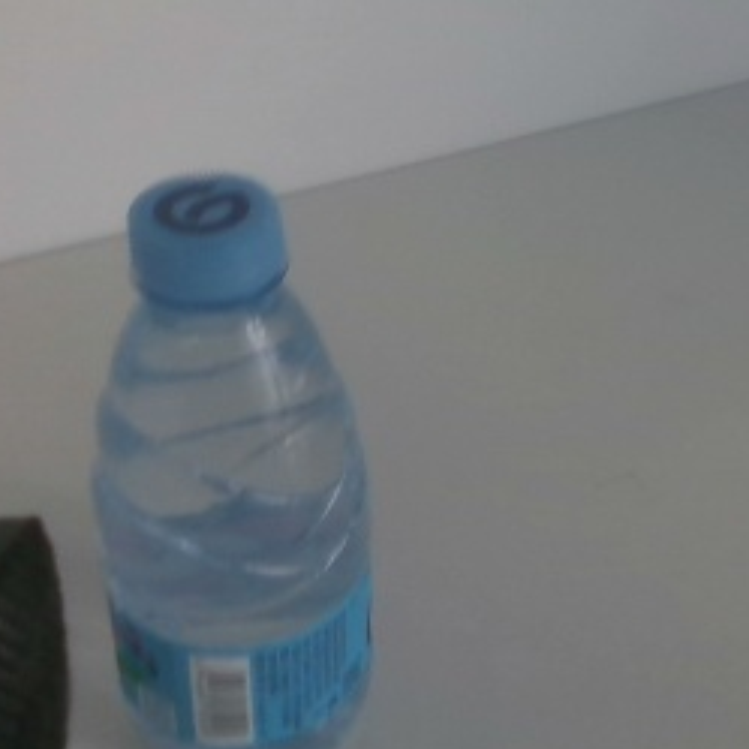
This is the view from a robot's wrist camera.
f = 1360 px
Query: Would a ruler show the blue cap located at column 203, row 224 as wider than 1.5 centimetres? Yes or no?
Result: yes
